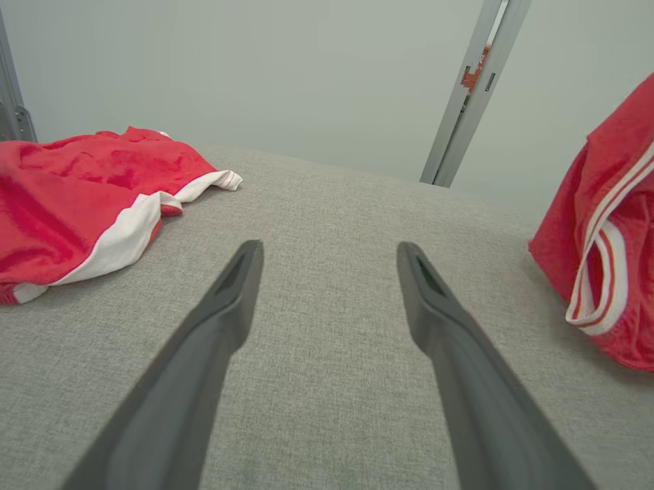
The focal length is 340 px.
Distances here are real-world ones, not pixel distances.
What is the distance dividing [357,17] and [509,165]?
17.79 inches

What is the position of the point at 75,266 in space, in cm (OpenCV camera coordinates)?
(-15.9, 1.4, 20.2)

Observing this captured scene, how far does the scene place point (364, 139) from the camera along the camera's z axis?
73.3 cm

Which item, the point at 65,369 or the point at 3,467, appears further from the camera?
the point at 65,369

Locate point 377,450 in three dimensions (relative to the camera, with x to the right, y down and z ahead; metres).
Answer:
(0.027, 0.109, 0.177)

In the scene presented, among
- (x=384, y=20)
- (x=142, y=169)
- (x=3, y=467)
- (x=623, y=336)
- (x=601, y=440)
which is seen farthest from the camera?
(x=384, y=20)

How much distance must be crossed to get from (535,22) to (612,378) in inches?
25.14

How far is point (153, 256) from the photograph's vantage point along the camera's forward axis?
25.0 centimetres

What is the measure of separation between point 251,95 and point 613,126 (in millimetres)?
636

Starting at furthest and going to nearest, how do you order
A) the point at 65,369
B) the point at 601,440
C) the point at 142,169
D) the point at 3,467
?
the point at 142,169
the point at 601,440
the point at 65,369
the point at 3,467

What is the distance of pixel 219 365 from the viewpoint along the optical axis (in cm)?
7.4

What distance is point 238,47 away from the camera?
645mm

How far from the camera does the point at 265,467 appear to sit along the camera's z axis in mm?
163

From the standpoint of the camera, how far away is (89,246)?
0.210 m

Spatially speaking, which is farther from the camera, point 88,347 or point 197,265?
point 197,265

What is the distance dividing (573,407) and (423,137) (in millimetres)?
613

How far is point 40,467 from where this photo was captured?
0.477 ft

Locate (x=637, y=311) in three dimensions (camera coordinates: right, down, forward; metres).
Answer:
(0.212, 0.046, 0.225)

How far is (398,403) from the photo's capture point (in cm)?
19.7

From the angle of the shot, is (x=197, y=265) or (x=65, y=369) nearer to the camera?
(x=65, y=369)

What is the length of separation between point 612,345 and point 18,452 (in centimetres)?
34.6

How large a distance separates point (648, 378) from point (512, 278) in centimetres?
11.5

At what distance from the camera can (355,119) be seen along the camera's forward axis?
0.710 metres
